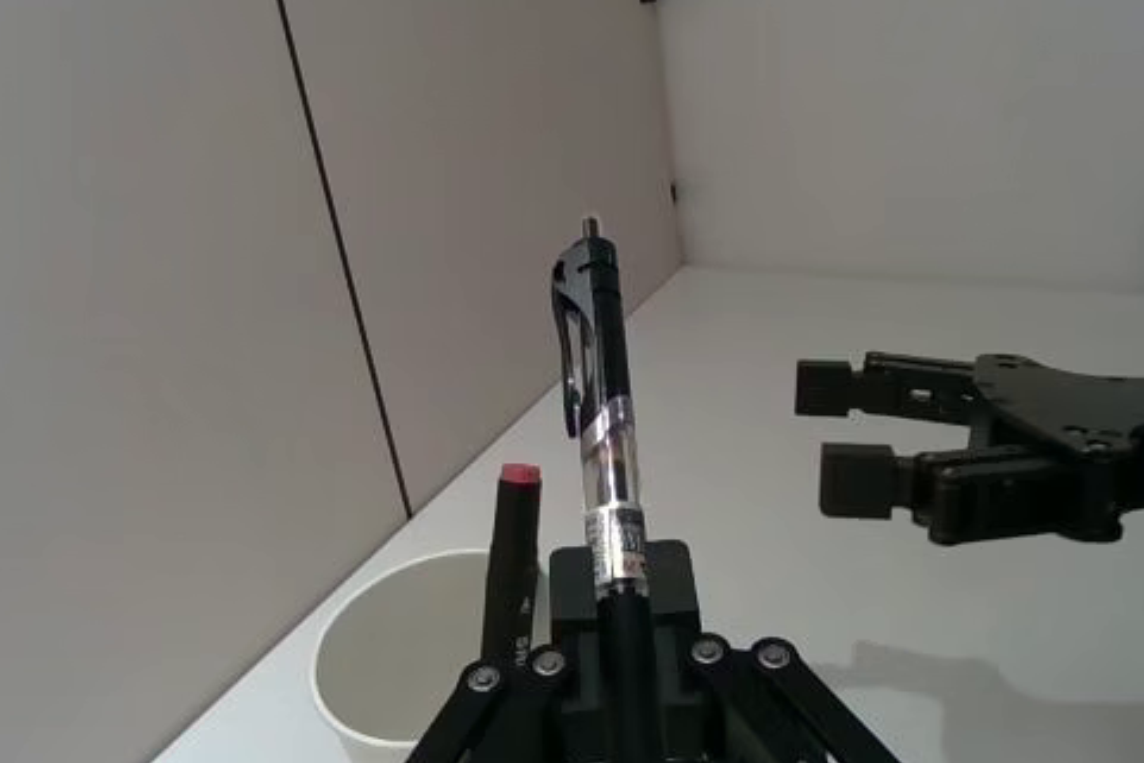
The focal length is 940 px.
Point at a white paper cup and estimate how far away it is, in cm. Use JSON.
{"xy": [398, 642], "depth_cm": 34.3}
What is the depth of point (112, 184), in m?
0.386
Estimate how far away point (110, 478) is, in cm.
39.2
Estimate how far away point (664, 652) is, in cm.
14.4
